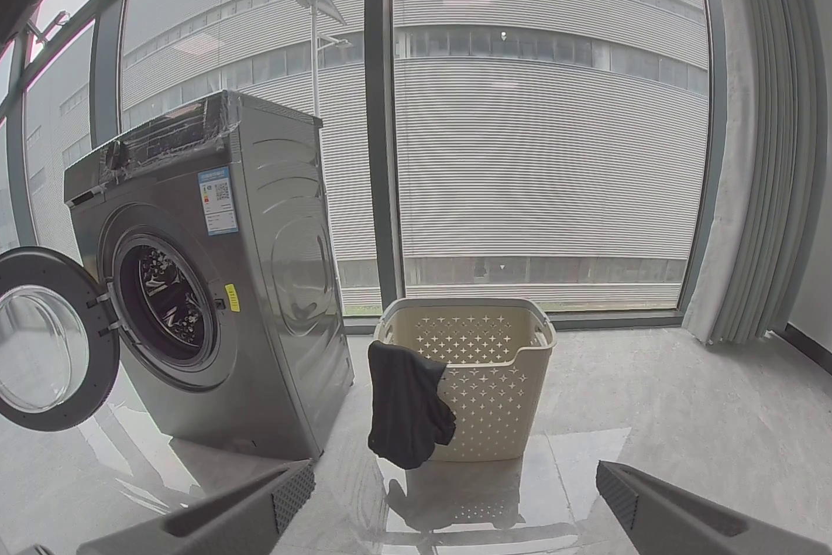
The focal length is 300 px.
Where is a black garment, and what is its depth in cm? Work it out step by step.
Location: (413, 420)
Edges: (372, 405), (447, 404)
Apparent size = √((447 - 372)² + (405 - 404)²) = 75 px
Actual size ≈ 15.5 cm
Distance = focal length · actual size / apparent size = 300 · 15.5 / 75 = 62.0 cm
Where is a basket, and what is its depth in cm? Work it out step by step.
Location: (495, 345)
Edges: (464, 300), (464, 461)
Apparent size = 461 - 300 = 161 px
Actual size ≈ 41.7 cm
Distance = focal length · actual size / apparent size = 300 · 41.7 / 161 = 77.7 cm
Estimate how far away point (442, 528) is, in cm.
56.8
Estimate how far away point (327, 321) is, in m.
0.809
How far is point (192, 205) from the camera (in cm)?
41.8
